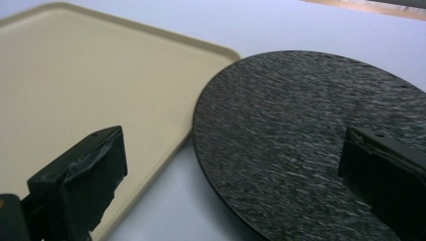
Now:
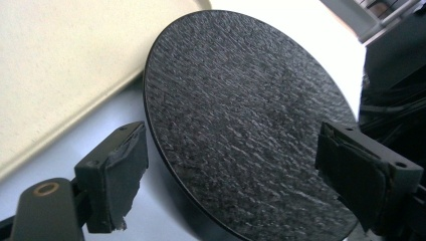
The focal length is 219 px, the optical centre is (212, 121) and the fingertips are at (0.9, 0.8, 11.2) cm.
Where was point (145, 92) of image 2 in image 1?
[195, 144]
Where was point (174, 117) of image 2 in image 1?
[223, 158]
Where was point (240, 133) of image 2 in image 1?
[294, 157]
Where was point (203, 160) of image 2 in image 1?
[258, 191]
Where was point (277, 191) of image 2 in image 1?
[354, 210]
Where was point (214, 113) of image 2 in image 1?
[262, 146]
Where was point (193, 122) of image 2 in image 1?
[243, 158]
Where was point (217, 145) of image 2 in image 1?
[271, 174]
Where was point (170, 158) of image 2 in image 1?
[224, 193]
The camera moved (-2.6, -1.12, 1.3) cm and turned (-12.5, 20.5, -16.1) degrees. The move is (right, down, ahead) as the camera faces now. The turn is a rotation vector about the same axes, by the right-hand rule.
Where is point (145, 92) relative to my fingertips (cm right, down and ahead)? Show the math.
Same point in image 1: (195, 144)
Lens distortion: small
Corrected for the turn = (195, 144) rotated by (12.5, -20.5, 16.1) degrees = (111, 78)
Disparity in x = 111 - 145 = -34 px
Pixels from centre = 111 - 212 = -101 px
Depth = (focal length * move right - pixels from centre * move ahead) / disparity = (219 * (-2.6) - (-101) * 1.3) / (-34) = (-569.4 - (-131.3)) / (-34) = -438.1 / (-34) = 12.9 cm
Right of the camera = (x - centre x) * depth / focal length = (145 - 212) * 12.9 / 219 = -3.9 cm
Down from the camera = (y - centre y) * depth / focal length = (92 - 121) * 12.9 / 219 = -1.7 cm
Offset = (right, down, depth) - fingertips = (-3.9, -1.7, 12.9) - (0.9, 0.8, 11.2) = (-4.8, -2.5, 1.7) cm
Is that point where the fingertips would close? no
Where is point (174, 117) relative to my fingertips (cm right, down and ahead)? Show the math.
Same point in image 1: (223, 158)
Lens distortion: small
Corrected for the turn = (223, 158) rotated by (12.5, -20.5, 16.1) degrees = (139, 101)
Disparity in x = 139 - 174 = -35 px
Pixels from centre = 139 - 212 = -73 px
Depth = (focal length * move right - pixels from centre * move ahead) / disparity = (219 * (-2.6) - (-73) * 1.3) / (-35) = (-569.4 - (-94.9)) / (-35) = -474.5 / (-35) = 13.6 cm
Right of the camera = (x - centre x) * depth / focal length = (174 - 212) * 13.6 / 219 = -2.4 cm
Down from the camera = (y - centre y) * depth / focal length = (117 - 121) * 13.6 / 219 = -0.2 cm
Offset = (right, down, depth) - fingertips = (-2.4, -0.2, 13.6) - (0.9, 0.8, 11.2) = (-3.3, -1.0, 2.4) cm
Is that point where the fingertips would close? no
